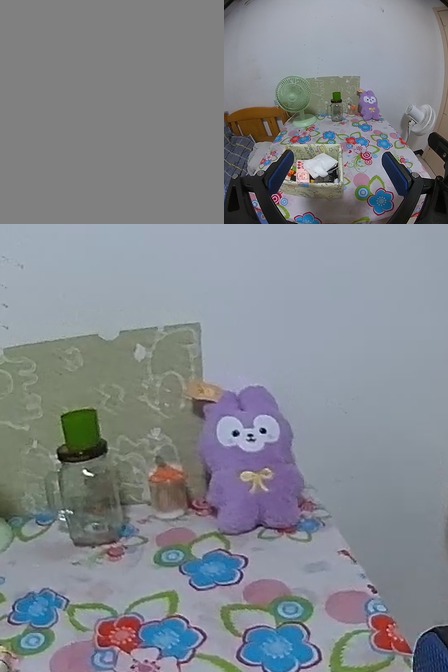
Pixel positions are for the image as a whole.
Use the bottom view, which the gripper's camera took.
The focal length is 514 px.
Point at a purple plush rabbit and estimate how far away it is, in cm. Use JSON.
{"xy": [254, 471], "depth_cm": 71.1}
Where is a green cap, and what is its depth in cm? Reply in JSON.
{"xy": [80, 431], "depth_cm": 68.1}
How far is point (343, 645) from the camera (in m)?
0.470
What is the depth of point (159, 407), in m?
0.808
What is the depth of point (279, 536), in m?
0.697
